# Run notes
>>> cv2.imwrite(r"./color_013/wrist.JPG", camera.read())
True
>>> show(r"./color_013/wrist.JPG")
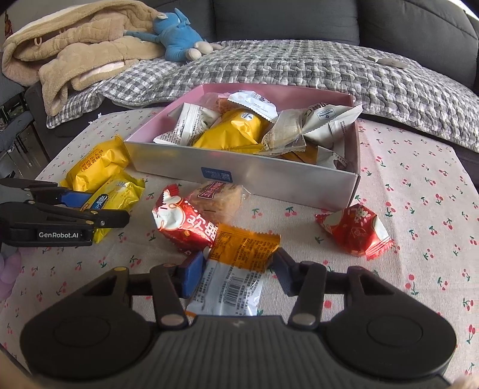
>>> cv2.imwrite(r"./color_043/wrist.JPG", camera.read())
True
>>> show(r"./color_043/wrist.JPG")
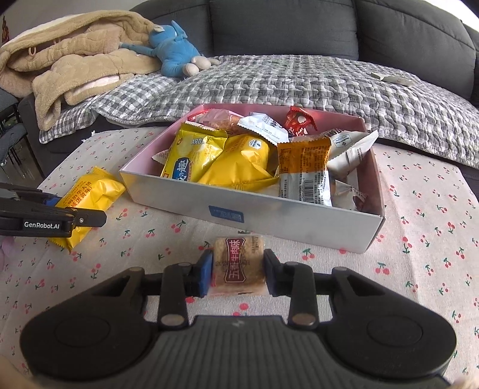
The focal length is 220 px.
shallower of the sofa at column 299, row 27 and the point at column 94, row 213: The point at column 94, row 213
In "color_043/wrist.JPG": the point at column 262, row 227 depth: 18.8cm
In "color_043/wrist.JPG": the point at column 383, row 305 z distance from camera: 5.5cm
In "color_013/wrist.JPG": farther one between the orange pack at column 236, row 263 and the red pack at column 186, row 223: The red pack
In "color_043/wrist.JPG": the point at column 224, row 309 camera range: 14.8cm
